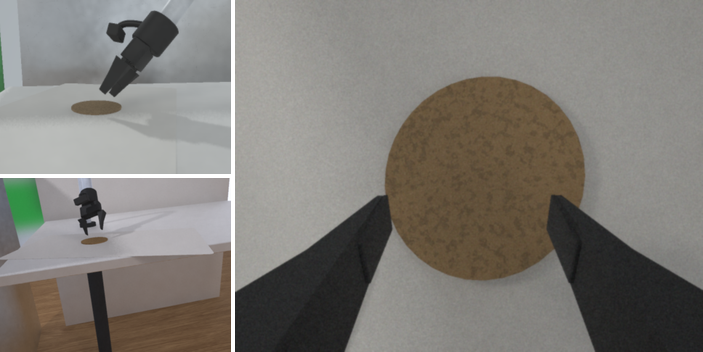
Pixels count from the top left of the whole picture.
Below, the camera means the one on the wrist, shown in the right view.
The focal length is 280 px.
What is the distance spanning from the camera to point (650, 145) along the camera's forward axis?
12.3 cm

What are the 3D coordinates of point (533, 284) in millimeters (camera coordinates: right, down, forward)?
(29, 49, 127)

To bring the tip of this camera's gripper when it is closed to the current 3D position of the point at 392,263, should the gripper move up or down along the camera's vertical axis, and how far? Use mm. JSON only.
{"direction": "down", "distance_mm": 32}

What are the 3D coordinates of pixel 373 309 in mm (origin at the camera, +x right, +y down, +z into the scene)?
(-50, 69, 147)

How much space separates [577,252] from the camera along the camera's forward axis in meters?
0.082

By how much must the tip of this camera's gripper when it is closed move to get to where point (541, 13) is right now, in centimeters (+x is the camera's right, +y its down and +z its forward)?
(3.8, -9.9, 3.9)

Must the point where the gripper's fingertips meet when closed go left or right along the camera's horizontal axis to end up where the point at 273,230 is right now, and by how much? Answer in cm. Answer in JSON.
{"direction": "left", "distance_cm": 12.1}

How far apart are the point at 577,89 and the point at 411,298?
13.1cm

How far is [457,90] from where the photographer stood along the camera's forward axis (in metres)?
0.150

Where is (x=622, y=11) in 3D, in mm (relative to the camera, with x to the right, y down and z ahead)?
(74, -79, 137)

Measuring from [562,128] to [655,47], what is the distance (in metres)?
0.056

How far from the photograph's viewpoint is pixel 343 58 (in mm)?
183

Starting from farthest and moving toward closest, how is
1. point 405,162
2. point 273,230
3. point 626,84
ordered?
1. point 273,230
2. point 405,162
3. point 626,84

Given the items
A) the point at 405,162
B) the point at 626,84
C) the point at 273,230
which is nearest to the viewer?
the point at 626,84

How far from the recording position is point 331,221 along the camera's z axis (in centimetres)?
16.4

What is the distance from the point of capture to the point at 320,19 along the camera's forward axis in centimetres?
19.6

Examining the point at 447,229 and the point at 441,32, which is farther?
the point at 441,32

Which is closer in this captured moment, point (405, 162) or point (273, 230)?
point (405, 162)

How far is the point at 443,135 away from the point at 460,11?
7.6 cm

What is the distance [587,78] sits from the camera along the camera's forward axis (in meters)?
0.136

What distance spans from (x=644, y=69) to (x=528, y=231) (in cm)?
9.1

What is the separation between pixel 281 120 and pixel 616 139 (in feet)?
0.665

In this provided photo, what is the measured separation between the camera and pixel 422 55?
16.6 cm

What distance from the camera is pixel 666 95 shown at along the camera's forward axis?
4.90 inches

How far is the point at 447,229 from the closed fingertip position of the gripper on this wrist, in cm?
3.3

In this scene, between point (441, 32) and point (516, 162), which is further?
point (441, 32)

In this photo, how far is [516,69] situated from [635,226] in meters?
0.093
